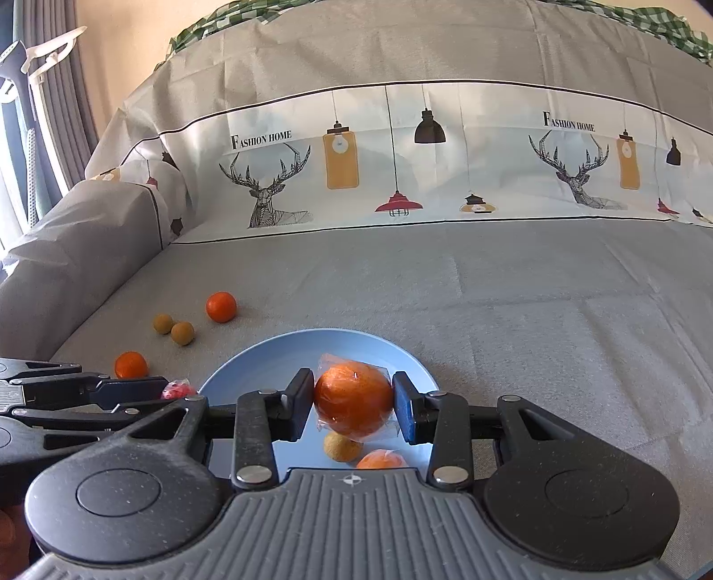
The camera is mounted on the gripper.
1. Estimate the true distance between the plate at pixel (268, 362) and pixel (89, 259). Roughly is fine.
Approx. 34 centimeters
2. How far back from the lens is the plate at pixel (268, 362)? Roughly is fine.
Approx. 29 centimeters
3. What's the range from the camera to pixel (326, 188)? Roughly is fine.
Approx. 60 centimeters
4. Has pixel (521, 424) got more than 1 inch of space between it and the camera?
Yes
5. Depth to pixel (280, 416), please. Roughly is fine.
Approx. 9 centimeters
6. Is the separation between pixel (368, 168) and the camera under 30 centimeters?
No
